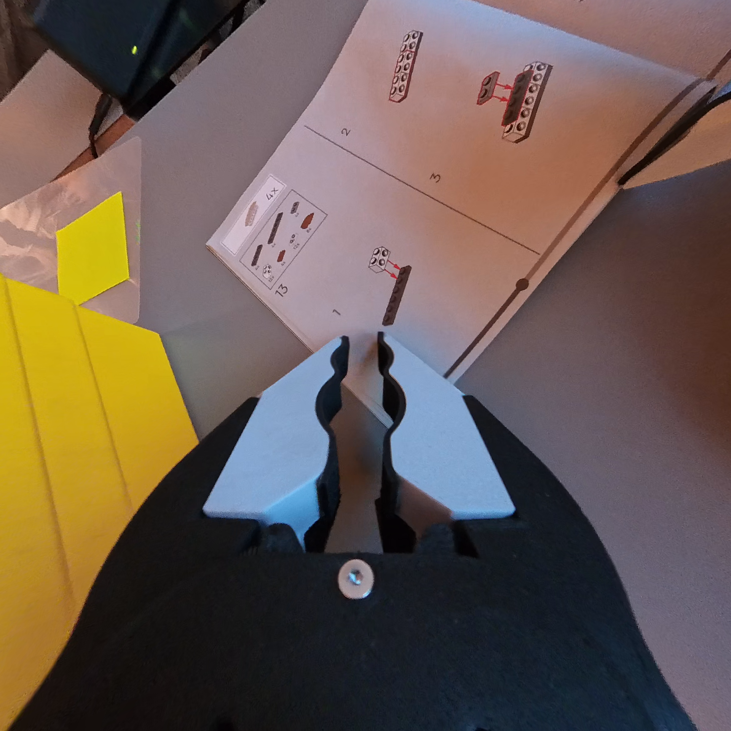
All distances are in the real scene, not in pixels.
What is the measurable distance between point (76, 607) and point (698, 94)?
0.288m

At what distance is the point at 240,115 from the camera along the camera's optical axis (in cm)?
20.8

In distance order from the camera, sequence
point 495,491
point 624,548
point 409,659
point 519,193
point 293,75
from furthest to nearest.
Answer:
point 293,75 → point 519,193 → point 624,548 → point 495,491 → point 409,659

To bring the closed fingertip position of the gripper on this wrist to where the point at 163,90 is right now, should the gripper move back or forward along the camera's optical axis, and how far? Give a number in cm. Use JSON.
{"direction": "forward", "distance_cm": 10.0}

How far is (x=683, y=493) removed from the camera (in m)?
0.111

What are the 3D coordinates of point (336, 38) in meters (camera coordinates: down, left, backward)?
(-0.201, 0.018, -0.189)

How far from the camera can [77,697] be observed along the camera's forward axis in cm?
3.9

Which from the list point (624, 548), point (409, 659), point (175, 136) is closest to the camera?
point (409, 659)

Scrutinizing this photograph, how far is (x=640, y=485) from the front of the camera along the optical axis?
11.5 centimetres

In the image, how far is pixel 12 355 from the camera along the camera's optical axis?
0.119m

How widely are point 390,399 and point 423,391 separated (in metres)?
0.014

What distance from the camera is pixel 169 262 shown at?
0.213 meters

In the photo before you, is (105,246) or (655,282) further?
(105,246)

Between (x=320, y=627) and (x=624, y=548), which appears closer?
(x=320, y=627)

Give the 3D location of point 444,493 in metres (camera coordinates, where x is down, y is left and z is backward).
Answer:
(0.028, -0.017, -0.067)

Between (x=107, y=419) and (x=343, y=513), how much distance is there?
0.388 feet

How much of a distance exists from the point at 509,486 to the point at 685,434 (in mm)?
96

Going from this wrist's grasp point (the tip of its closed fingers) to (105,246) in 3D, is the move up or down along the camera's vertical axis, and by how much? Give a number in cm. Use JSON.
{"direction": "up", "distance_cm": 7.8}

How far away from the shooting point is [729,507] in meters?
0.106

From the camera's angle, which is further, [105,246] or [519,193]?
[105,246]

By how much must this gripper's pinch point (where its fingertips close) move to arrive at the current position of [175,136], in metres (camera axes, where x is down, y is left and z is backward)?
(-0.156, 0.141, -0.075)

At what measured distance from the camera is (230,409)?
0.594ft

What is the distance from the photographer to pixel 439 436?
0.081 metres

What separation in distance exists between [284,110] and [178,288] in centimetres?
13.4

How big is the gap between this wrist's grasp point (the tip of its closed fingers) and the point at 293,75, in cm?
18.3

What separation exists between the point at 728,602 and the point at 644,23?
8.88 inches

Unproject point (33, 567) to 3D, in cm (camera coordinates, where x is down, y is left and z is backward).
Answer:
(6.1, 10.0, -9.2)
